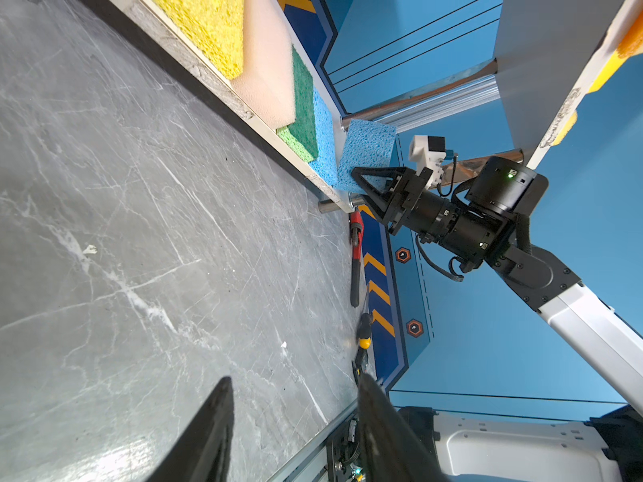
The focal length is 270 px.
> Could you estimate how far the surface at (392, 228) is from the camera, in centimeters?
42.2 centimeters
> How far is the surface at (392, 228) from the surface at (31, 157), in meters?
0.393 meters
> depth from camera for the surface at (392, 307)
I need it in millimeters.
810 millimeters
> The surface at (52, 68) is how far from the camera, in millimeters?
152 millimeters
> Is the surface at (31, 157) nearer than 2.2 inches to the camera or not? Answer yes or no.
no
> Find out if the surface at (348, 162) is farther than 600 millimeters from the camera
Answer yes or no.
no
